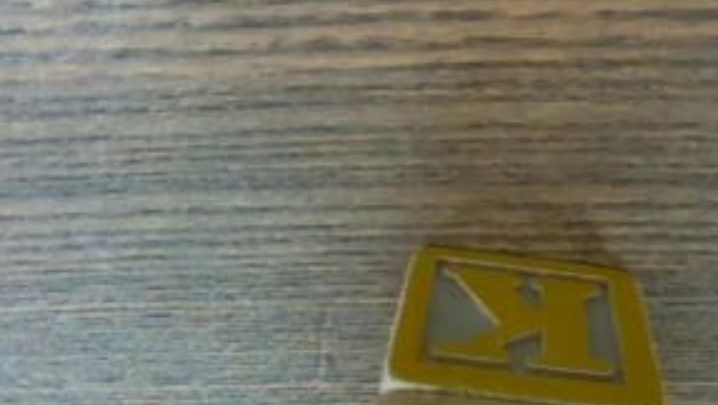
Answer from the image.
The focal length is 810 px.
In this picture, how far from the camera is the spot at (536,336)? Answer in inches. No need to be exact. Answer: 3
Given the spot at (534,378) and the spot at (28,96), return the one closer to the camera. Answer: spot at (534,378)
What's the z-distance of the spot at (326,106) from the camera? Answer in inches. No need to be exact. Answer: 4
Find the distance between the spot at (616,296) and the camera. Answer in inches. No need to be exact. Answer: 4
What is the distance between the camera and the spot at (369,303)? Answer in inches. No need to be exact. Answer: 4
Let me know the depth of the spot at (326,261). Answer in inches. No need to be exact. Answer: 4
